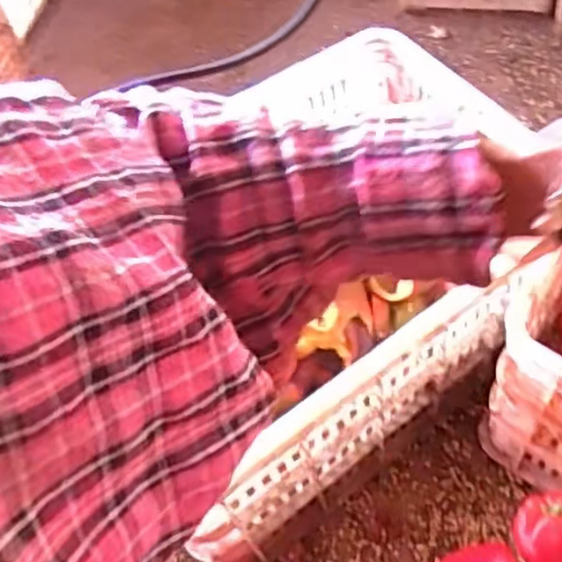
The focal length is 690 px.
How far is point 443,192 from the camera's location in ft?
0.996

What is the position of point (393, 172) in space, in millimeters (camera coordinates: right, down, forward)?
(52, -50, 312)

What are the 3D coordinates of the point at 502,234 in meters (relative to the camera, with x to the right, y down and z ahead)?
(0.101, -0.021, 0.303)

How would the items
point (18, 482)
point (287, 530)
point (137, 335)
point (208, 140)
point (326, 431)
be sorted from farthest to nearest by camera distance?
point (287, 530), point (326, 431), point (208, 140), point (137, 335), point (18, 482)

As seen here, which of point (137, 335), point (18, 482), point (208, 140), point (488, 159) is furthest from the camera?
point (208, 140)

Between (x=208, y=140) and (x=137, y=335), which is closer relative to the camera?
(x=137, y=335)

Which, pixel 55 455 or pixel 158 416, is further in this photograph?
pixel 158 416

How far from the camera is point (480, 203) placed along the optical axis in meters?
0.298

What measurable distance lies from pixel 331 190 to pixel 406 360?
0.362 metres

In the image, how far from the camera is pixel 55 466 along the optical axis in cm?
23.0

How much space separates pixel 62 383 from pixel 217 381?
62 mm

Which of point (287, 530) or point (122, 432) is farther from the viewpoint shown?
point (287, 530)

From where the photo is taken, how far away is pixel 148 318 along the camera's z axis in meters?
0.247

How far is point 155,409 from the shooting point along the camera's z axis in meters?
0.256

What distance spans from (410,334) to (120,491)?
0.385 m

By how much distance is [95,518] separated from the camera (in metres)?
0.242

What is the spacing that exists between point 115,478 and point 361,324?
552 millimetres

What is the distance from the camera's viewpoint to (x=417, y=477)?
833 mm

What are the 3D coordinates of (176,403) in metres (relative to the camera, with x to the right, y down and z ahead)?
(-0.035, 0.042, 0.262)

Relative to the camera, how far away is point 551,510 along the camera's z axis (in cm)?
70.4

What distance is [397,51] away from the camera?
2.711 ft

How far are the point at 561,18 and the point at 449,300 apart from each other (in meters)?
0.813

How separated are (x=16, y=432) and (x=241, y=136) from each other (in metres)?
0.168
